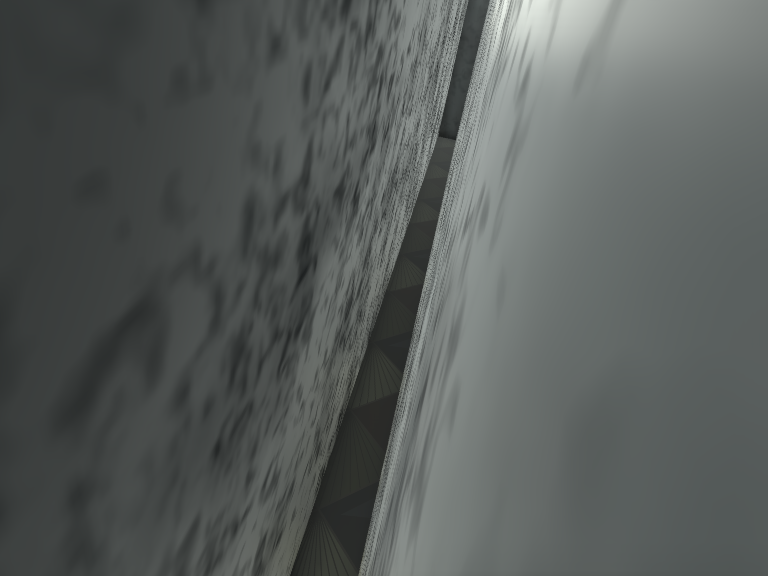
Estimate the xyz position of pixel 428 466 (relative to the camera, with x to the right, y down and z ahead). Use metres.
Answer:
(0.012, 0.048, 0.145)

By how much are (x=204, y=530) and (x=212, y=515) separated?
0.034ft

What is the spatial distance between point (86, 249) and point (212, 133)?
0.245 feet

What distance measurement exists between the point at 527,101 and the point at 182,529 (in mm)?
257

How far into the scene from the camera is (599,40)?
6.4cm

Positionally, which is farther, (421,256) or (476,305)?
(421,256)

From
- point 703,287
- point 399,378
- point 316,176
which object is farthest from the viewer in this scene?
point 399,378

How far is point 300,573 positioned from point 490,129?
2.587 feet

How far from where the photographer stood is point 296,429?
1.783 feet

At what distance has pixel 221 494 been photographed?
0.324m

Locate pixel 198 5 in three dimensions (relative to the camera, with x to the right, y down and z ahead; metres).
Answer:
(-0.057, -0.087, 0.165)

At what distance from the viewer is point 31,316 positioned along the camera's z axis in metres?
0.125

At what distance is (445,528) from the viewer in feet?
0.299

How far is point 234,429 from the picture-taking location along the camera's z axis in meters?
0.318

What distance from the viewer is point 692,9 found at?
3.7cm

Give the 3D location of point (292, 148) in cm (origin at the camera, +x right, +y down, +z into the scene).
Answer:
(-5.1, -7.8, 29.9)

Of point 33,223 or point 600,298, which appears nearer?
point 600,298

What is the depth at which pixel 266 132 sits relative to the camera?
25.2 centimetres

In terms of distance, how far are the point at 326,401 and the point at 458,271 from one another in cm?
56.4

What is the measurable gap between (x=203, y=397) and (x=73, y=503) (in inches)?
3.61

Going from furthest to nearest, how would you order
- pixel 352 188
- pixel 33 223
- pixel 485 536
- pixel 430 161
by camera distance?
pixel 430 161
pixel 352 188
pixel 33 223
pixel 485 536

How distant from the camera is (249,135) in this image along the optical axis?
0.232m

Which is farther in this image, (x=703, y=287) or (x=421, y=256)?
(x=421, y=256)
